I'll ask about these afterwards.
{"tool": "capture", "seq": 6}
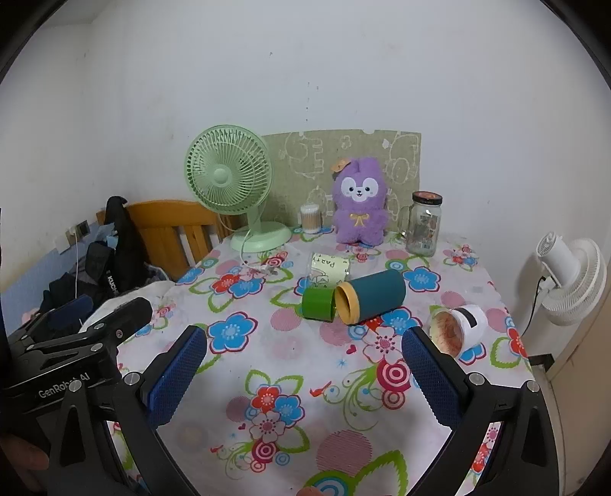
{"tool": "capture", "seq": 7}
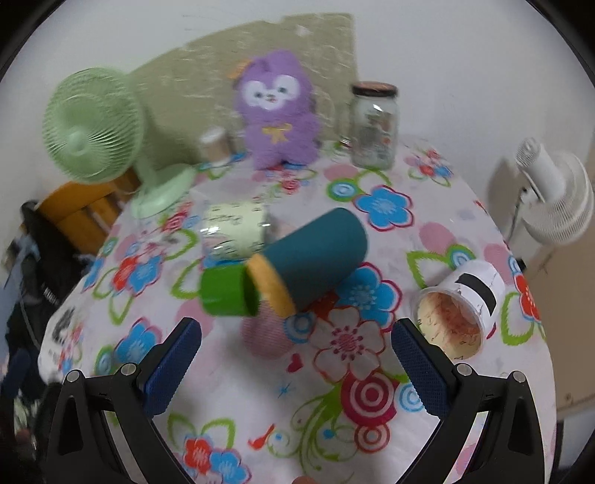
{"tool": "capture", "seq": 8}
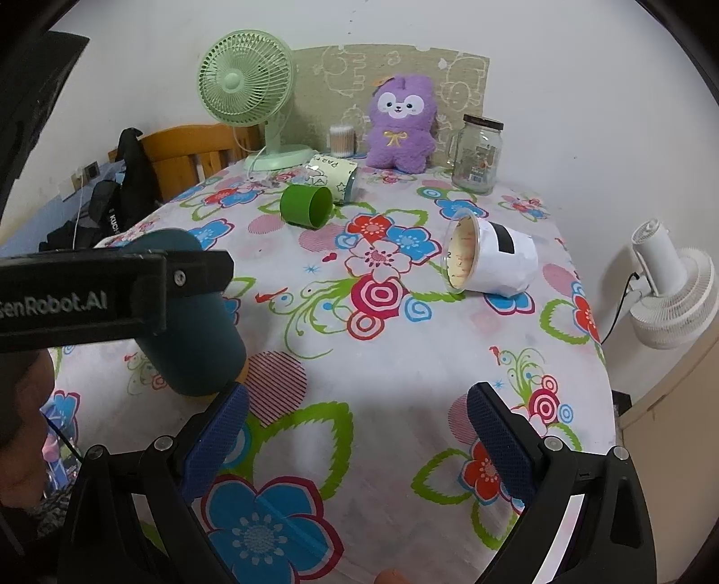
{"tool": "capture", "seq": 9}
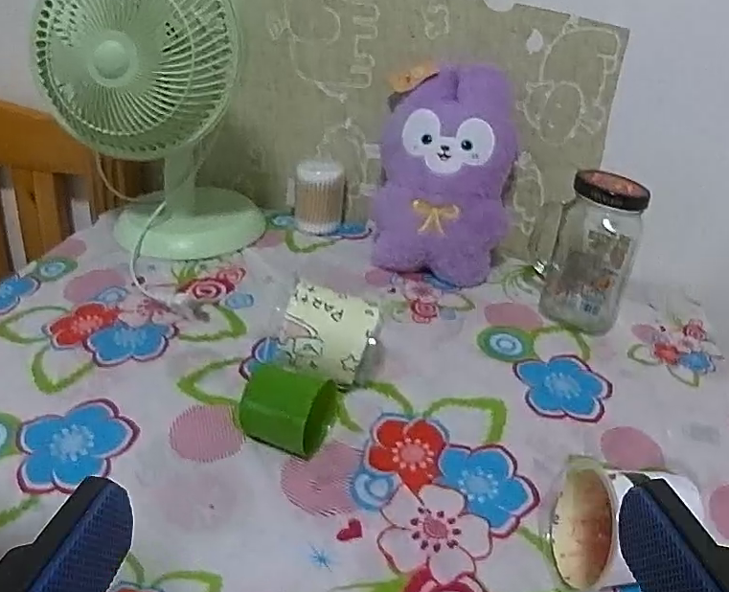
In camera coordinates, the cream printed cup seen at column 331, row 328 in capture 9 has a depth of 40.7 cm.
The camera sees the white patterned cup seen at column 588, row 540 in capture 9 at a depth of 31.4 cm.
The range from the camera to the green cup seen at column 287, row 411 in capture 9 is 34.9 cm.
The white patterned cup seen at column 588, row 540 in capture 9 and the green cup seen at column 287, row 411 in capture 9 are 19.9 cm apart.
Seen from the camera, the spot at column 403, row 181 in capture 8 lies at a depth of 45.4 cm.
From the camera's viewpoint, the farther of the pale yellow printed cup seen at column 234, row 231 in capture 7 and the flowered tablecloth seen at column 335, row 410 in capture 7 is the pale yellow printed cup.
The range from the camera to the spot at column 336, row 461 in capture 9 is 36.8 cm.
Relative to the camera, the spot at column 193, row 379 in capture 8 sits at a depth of 13.8 cm.
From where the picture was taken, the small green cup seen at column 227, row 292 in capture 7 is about 19.0 cm away.
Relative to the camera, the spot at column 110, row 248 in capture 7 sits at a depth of 34.3 cm.
